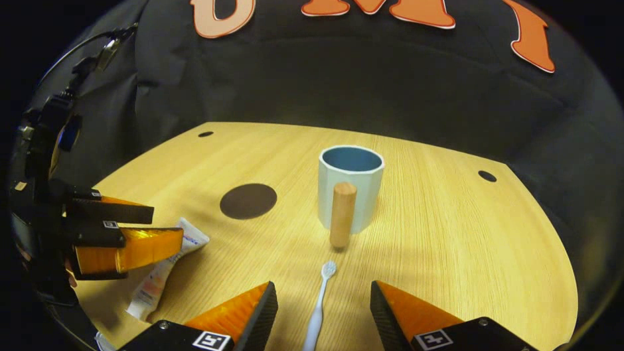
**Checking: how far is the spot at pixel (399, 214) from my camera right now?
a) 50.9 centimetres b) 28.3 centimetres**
b

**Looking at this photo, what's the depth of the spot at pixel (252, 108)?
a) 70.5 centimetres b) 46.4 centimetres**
a

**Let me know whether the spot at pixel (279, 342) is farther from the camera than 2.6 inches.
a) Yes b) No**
a

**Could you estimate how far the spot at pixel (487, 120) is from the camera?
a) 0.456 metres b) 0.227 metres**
a

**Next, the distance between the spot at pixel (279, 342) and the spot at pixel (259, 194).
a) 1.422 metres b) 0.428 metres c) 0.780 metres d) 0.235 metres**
d

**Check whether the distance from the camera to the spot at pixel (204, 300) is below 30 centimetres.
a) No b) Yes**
b

